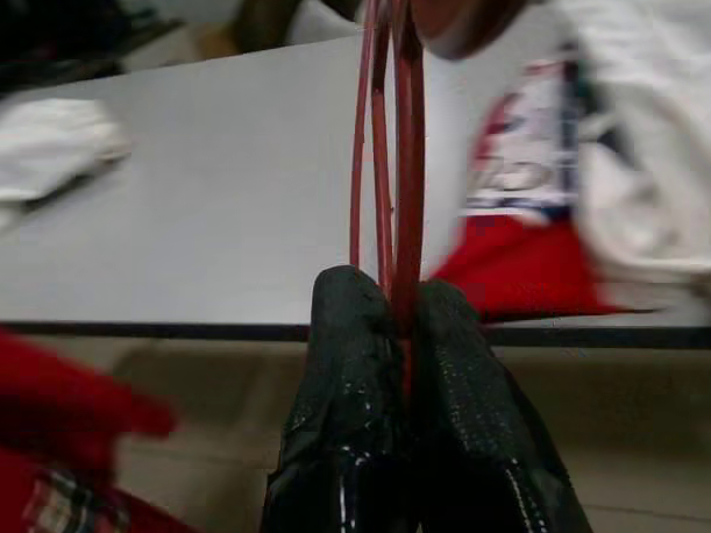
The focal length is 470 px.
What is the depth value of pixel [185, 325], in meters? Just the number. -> 0.294
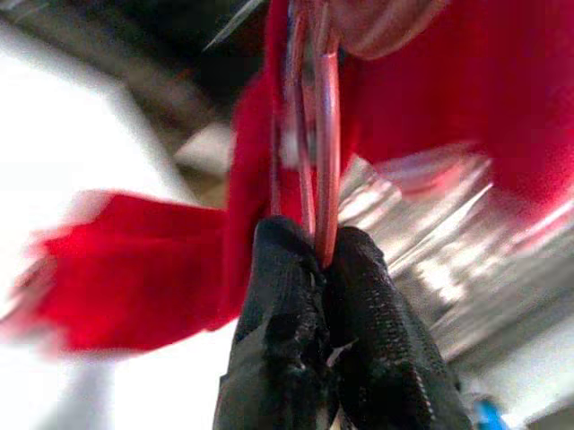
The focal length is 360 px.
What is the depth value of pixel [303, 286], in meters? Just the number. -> 0.065
